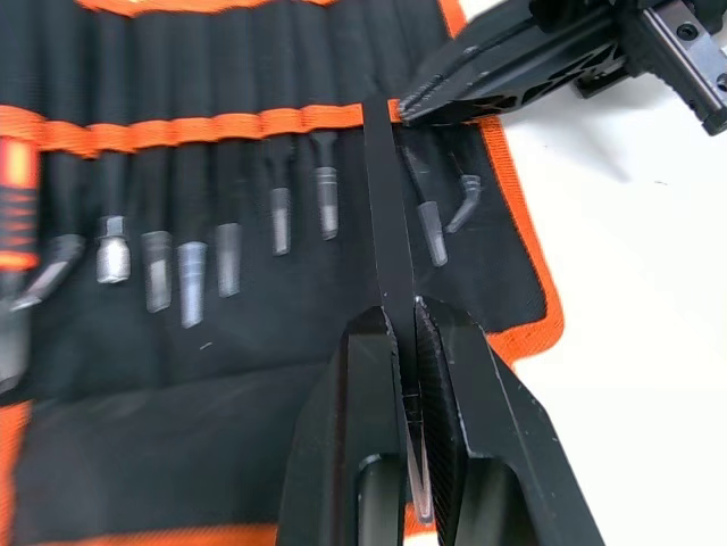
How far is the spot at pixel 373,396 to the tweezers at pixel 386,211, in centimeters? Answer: 6.3
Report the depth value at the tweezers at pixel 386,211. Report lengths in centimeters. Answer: 11.8
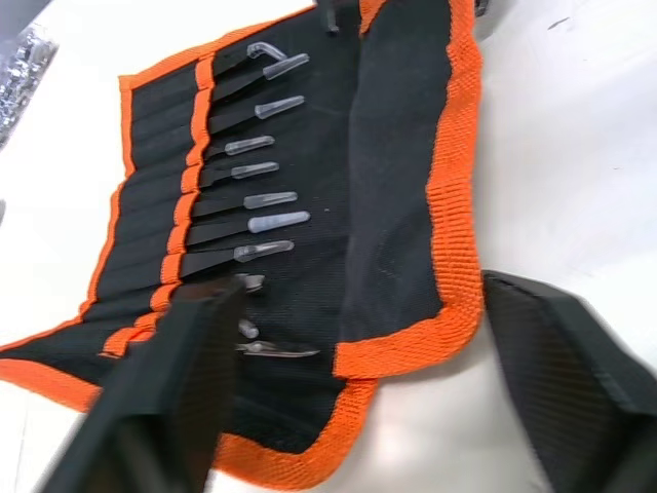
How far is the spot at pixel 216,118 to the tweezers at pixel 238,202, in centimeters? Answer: 4.3
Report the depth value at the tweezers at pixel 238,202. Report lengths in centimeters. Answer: 15.2
